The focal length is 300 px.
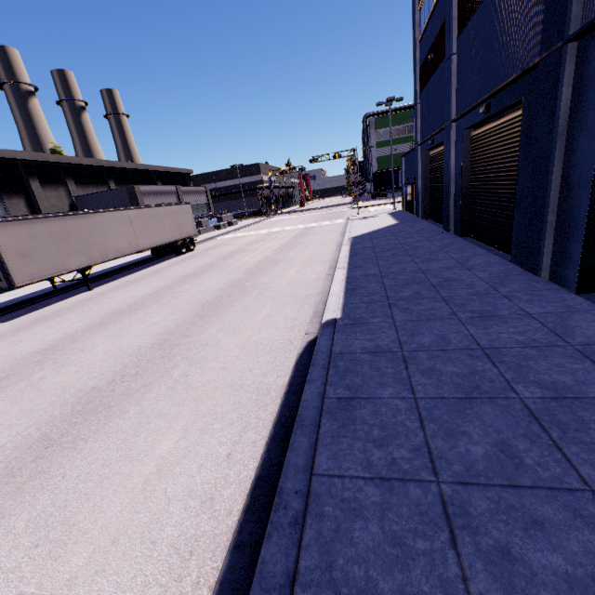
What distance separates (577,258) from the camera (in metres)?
6.38

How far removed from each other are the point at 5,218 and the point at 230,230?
90.2 feet

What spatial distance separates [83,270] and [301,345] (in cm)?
1465

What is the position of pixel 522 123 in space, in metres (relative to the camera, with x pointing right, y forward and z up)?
(6.09, 8.07, 4.73)

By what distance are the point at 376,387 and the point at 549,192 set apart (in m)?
6.45

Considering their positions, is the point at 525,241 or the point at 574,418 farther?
the point at 525,241

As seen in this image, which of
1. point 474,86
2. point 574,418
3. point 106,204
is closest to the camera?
point 574,418

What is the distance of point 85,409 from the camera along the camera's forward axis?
5.43m

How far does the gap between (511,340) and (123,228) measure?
1994 centimetres

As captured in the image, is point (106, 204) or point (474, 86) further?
point (106, 204)

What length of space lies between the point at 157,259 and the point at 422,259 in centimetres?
2045

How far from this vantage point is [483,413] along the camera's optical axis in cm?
361

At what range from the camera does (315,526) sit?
8.75ft

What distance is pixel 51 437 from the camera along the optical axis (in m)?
4.82

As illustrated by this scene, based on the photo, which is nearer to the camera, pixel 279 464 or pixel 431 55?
pixel 279 464

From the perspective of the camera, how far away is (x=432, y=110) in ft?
55.2

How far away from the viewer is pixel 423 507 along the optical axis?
8.82 ft

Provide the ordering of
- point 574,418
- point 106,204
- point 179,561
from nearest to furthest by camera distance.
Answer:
1. point 179,561
2. point 574,418
3. point 106,204

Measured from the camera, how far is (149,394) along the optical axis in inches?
219

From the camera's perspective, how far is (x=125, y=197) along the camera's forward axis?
32.0 meters

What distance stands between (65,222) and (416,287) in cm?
1633

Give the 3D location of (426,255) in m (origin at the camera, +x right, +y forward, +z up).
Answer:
(4.88, 11.28, 1.60)

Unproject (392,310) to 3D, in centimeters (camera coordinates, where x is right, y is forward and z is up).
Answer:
(222, 692, -29)
